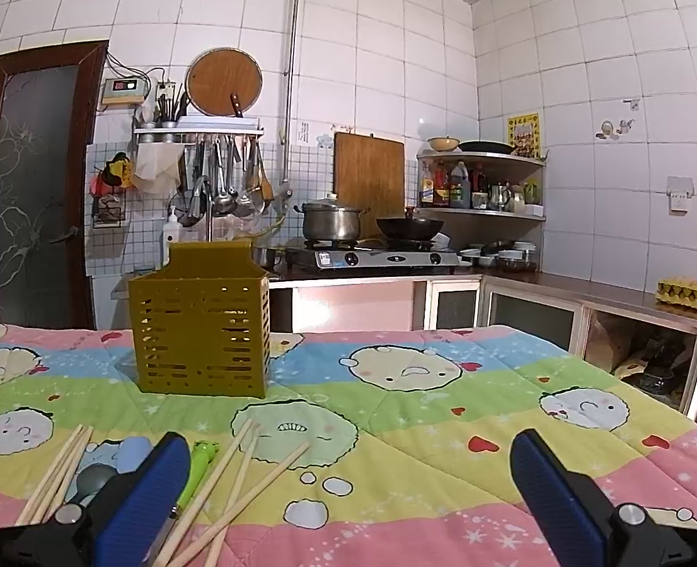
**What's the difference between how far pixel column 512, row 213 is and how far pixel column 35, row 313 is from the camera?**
Just about 2 ft.

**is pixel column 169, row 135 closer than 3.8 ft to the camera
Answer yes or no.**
no

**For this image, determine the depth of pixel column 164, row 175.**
The depth is 5 ft.

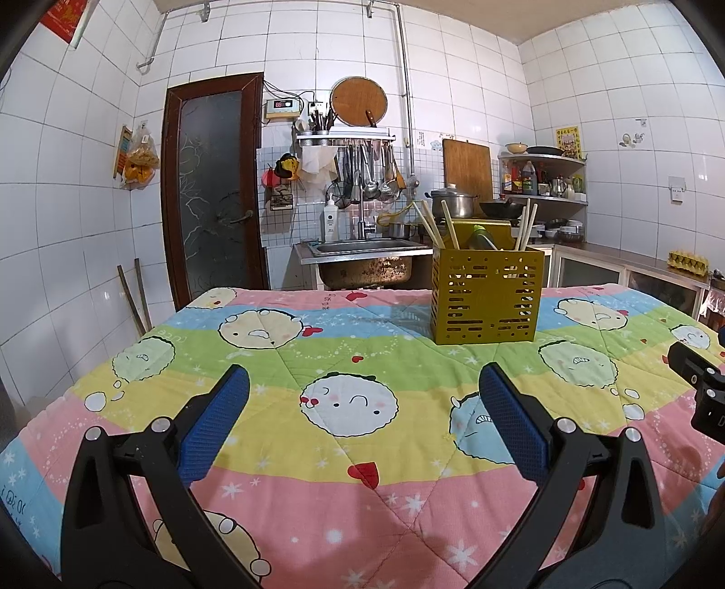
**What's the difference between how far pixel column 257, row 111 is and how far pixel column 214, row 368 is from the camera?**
Just about 3 ft.

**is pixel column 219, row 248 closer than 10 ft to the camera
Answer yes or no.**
yes

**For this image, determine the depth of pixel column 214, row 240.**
The depth is 5 ft.

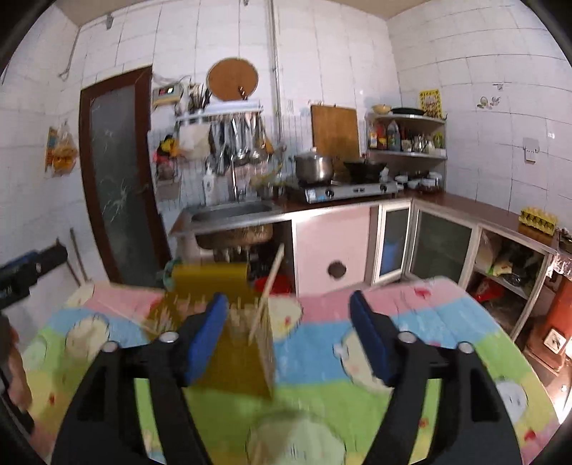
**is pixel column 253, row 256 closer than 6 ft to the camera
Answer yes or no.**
yes

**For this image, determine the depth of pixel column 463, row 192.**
The depth is 5 ft.

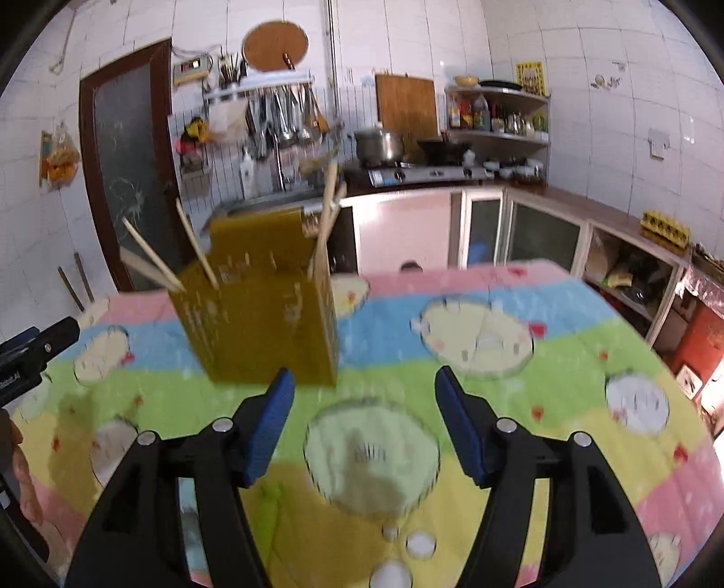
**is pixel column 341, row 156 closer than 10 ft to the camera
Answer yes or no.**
yes

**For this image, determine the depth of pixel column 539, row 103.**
The depth is 4 ft.

